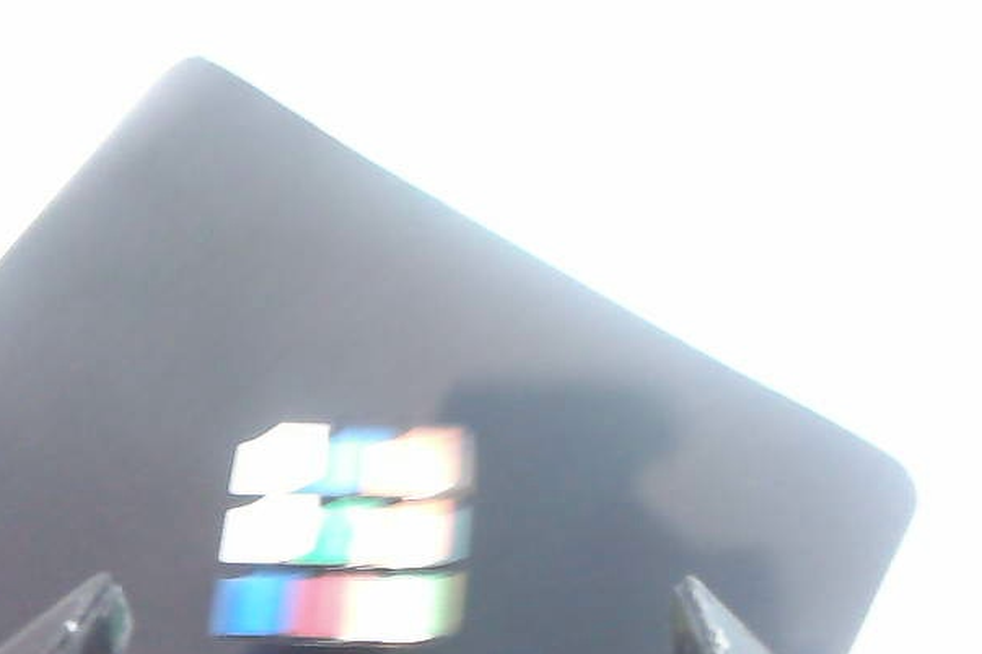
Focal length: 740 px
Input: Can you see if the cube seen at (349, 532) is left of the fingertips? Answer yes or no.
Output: Yes.
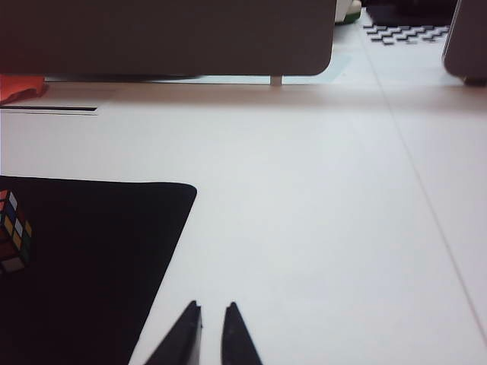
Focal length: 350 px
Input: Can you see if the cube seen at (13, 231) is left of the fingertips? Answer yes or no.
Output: Yes.
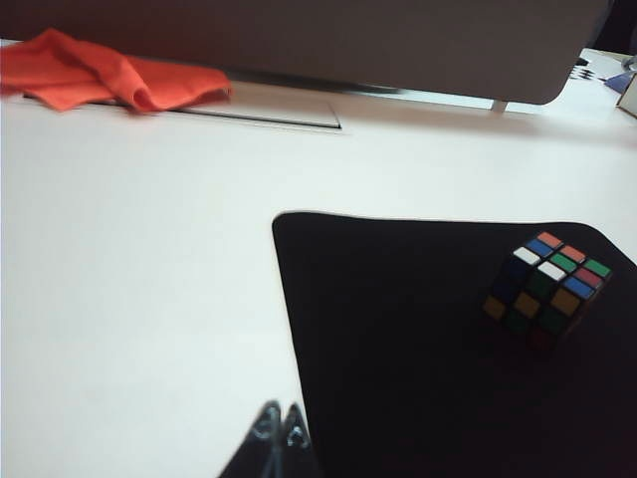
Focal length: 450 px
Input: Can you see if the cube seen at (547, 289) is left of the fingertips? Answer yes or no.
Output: No.
